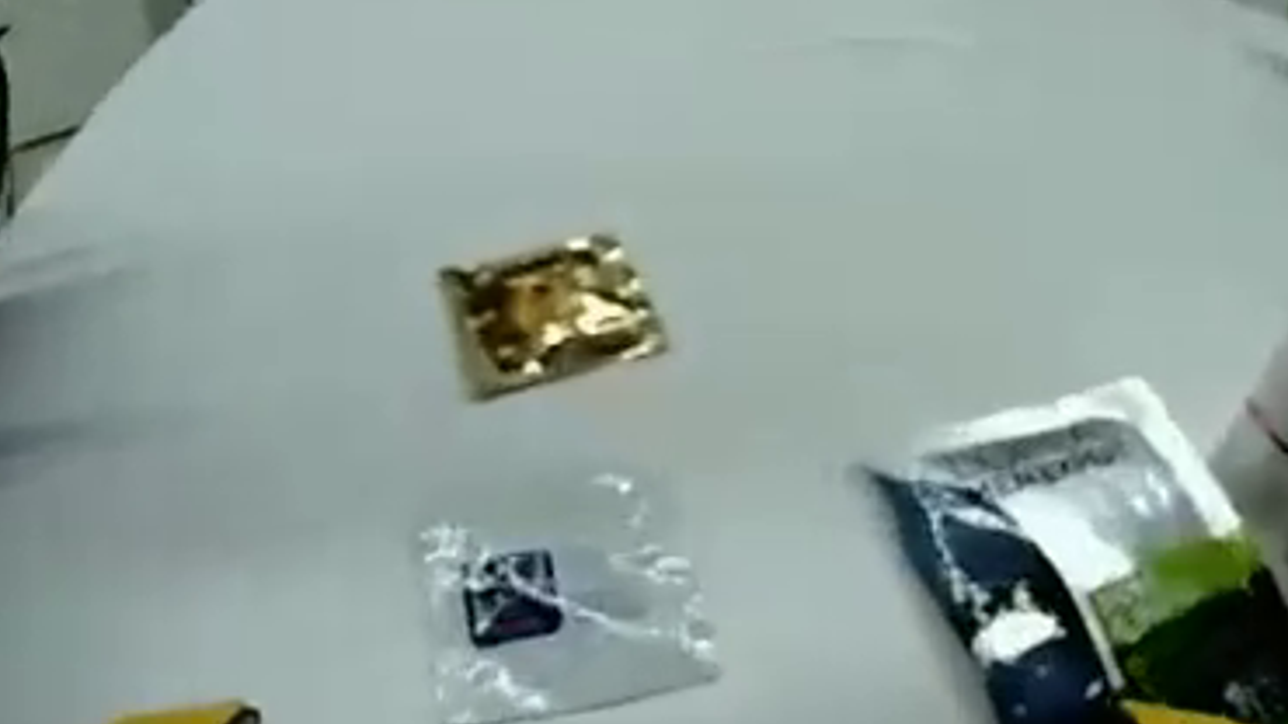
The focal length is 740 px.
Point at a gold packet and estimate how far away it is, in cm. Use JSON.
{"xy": [555, 311], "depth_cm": 23.7}
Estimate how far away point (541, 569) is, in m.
0.174
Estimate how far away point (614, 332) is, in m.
0.233
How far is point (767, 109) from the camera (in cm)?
35.1
